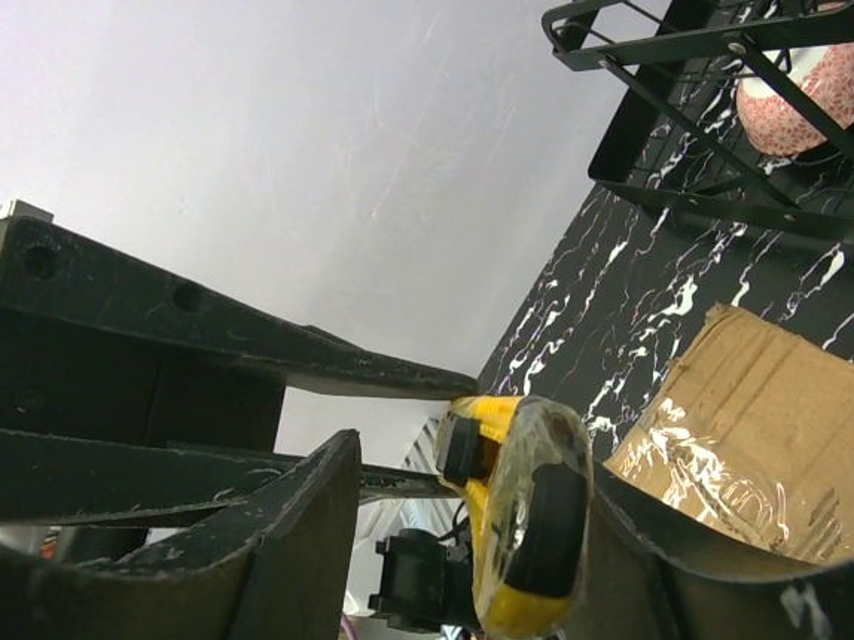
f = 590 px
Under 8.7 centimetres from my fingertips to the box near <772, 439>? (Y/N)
N

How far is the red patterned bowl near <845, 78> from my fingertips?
17 inches

